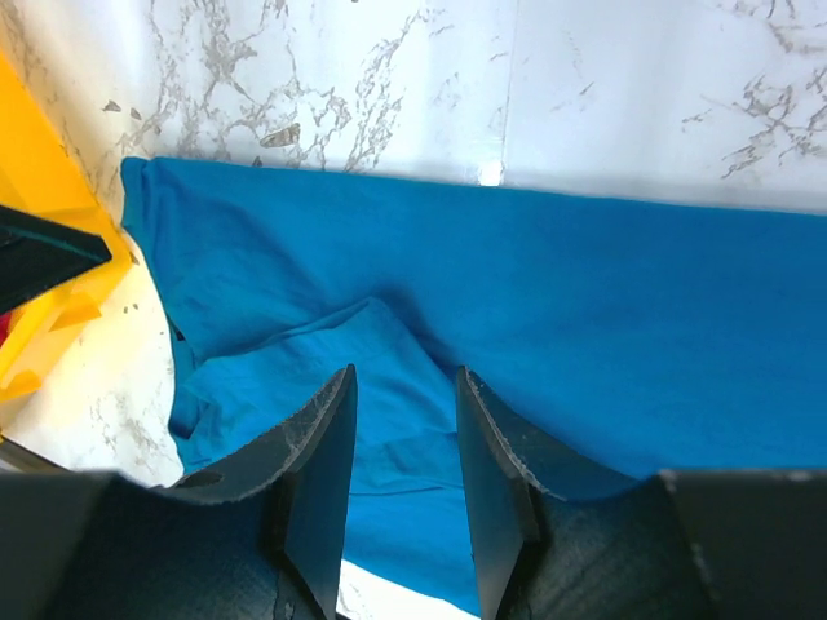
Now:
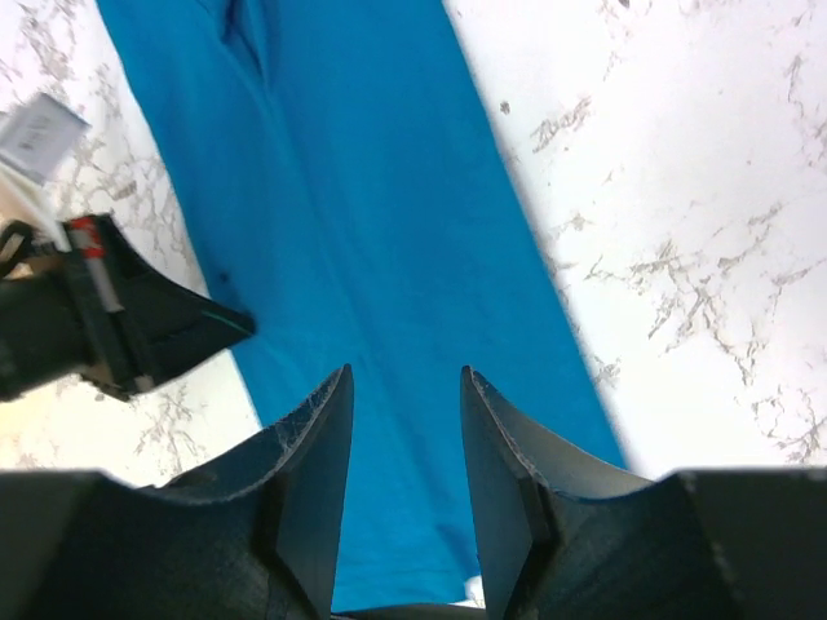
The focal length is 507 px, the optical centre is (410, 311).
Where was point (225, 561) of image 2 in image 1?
on the gripper
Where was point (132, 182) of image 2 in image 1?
[293, 126]
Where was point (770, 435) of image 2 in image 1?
out of view
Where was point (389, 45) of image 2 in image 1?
out of view
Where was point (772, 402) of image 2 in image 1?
out of view
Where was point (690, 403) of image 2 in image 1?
out of view
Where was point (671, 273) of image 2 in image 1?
out of view
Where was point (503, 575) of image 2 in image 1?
on the gripper
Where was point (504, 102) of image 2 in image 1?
out of view
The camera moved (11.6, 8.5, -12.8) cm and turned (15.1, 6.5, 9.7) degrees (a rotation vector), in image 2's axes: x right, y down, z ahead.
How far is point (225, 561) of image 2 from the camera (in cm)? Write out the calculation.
Match in image 1: it moves with the camera, so can't triangulate
Depth: about 5.4 cm
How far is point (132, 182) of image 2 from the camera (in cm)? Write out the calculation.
Match in image 1: (293, 126)
Lens distortion: small
Corrected for the turn = (293, 126) rotated by (-15.1, -6.5, -9.7) degrees = (220, 289)
Parallax in y = 289 - 182 = 107 px
Pixels from centre = 289 - 311 = -22 px
Depth = (focal length * move down - pixels from centre * move ahead) / parallax = (507 * 8.5 - (-22) * (-12.8)) / 107 = (4309.5 - 281.6) / 107 = 4027.9 / 107 = 37.6 cm
